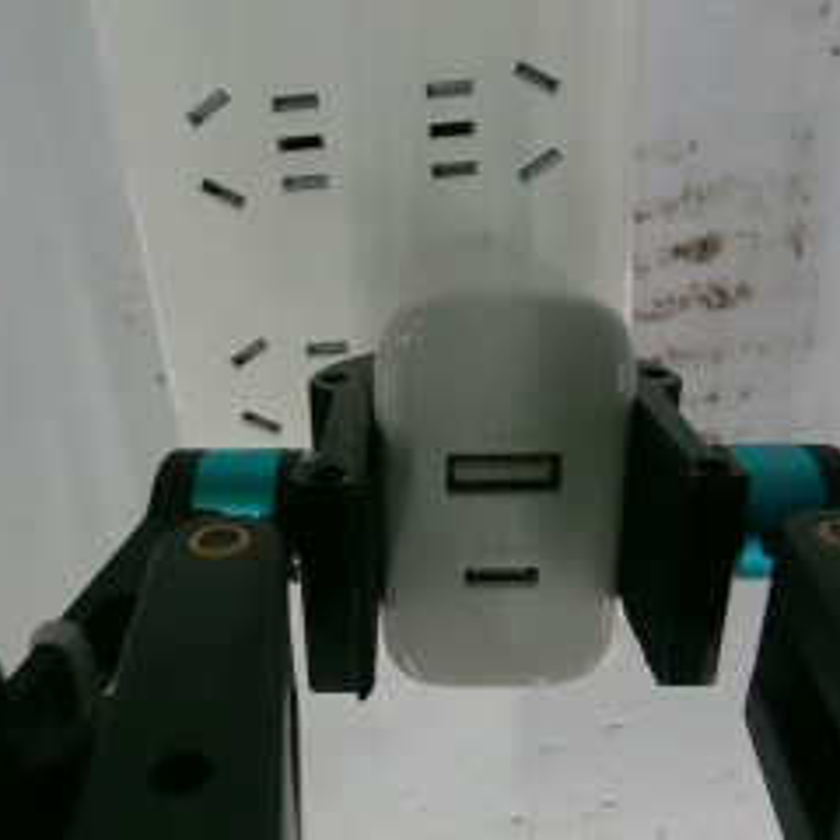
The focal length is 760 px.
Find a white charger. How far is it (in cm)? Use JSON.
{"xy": [502, 358], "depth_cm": 8.8}
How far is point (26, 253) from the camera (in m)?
0.16
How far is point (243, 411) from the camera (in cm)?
14.4
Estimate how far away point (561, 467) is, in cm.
9.2
